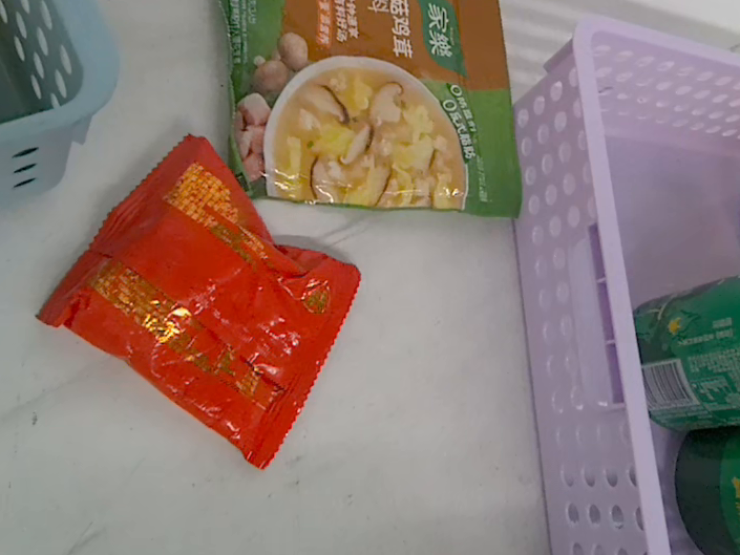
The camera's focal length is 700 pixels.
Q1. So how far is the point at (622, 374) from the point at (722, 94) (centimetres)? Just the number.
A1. 18.9

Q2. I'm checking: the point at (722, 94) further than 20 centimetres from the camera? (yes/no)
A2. Yes.

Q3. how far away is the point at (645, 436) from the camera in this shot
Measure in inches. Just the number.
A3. 10.5

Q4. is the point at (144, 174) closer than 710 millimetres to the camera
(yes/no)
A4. Yes.

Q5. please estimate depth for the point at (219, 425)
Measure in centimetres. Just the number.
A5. 27.7

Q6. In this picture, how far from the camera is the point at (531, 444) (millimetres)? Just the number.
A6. 345

